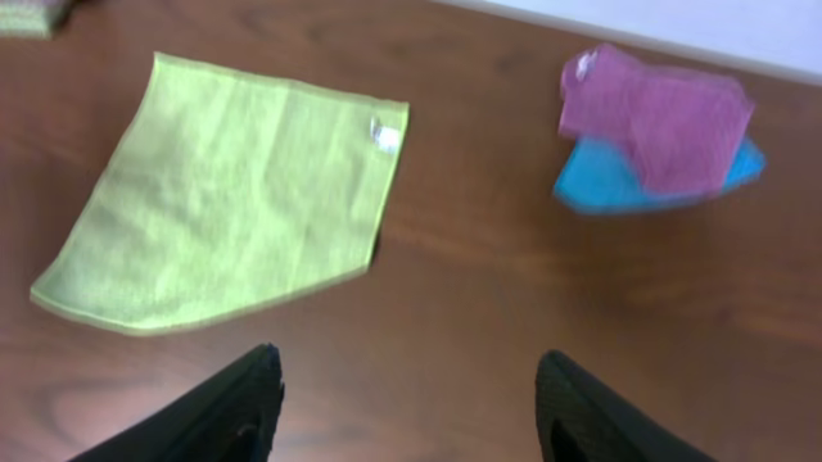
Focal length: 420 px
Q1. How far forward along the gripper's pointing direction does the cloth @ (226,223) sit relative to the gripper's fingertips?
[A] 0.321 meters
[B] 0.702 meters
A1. A

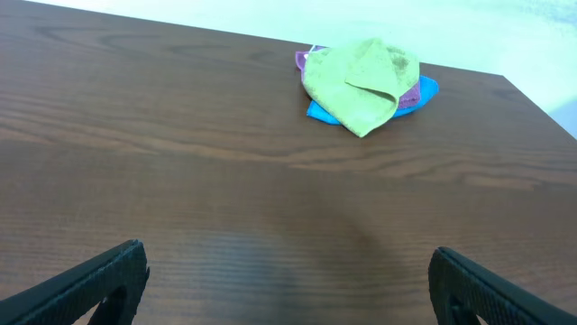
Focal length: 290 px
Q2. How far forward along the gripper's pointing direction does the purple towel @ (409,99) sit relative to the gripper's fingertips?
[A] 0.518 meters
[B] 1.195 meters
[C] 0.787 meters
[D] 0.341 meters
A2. D

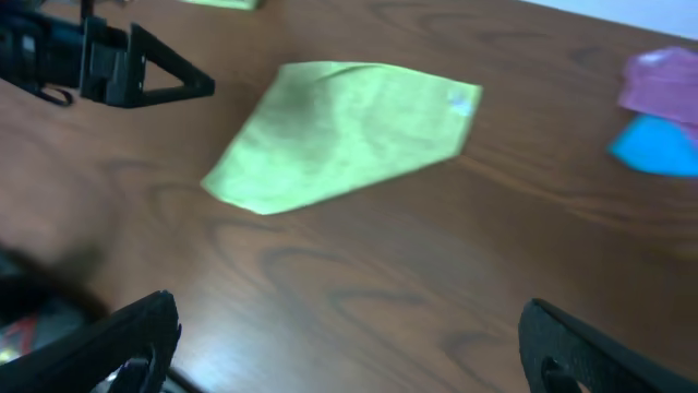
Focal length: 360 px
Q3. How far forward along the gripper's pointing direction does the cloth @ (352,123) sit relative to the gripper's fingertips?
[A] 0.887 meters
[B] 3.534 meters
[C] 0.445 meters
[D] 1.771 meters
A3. C

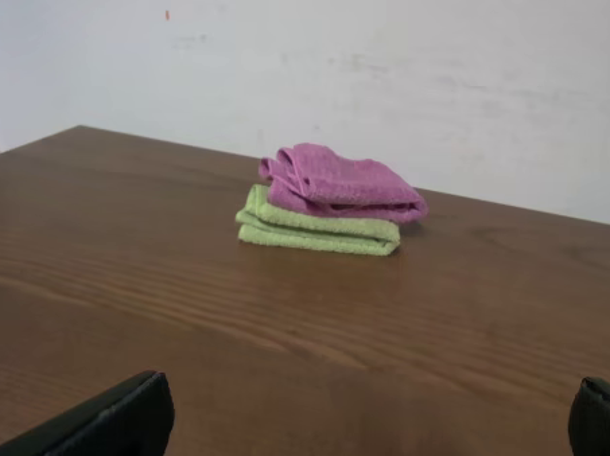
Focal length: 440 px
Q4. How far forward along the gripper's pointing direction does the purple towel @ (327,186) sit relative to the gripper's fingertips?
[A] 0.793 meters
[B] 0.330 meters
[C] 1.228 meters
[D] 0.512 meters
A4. B

